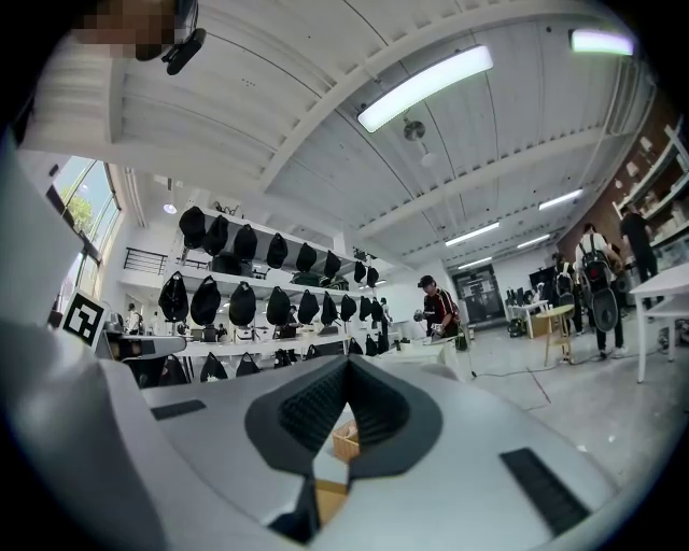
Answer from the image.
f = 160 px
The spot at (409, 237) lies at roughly 3.551 m from the camera.
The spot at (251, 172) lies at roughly 1.583 m from the camera.
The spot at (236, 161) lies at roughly 1.393 m from the camera.
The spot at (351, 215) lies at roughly 2.678 m from the camera.
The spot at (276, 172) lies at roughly 1.477 m from the camera.
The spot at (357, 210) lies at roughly 2.558 m from the camera.
